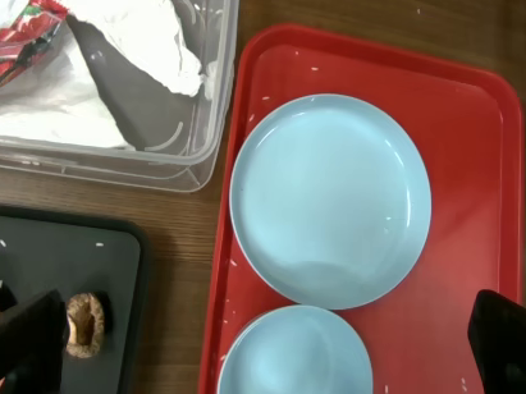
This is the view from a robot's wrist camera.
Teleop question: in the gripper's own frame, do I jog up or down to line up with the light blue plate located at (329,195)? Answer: down
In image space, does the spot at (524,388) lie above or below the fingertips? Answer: below
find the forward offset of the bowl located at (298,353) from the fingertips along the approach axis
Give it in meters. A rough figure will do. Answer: 0.17 meters
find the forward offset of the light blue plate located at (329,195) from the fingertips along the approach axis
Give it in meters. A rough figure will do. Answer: 0.25 meters
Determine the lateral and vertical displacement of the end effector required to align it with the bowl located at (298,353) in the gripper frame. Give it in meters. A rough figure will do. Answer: 0.02 meters to the right; 0.22 meters down
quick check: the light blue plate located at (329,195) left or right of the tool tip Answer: right
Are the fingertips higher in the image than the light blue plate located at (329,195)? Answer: no
